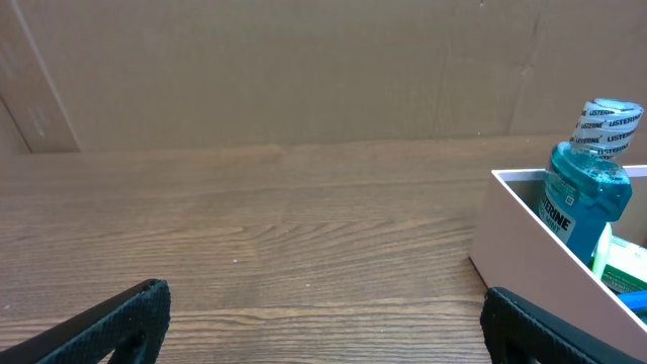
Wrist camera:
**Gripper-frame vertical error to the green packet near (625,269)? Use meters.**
0.123 m down.

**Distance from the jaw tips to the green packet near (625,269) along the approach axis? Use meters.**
About 0.155 m.

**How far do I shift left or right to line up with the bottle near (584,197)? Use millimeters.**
183 mm right.

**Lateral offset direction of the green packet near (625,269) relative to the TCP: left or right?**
Right.

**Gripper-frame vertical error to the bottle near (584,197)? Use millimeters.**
37 mm down.

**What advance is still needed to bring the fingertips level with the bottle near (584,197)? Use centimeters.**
About 13.0 cm.

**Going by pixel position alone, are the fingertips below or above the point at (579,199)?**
Below.

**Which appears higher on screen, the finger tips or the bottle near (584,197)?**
The bottle near (584,197).

